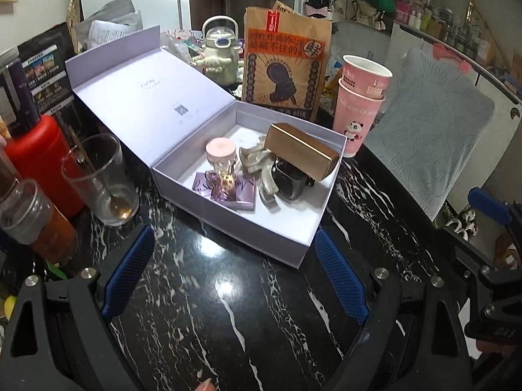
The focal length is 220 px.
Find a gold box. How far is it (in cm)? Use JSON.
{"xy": [301, 149], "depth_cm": 28.2}
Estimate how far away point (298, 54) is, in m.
0.34
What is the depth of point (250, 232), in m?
0.25
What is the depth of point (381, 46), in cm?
157.0
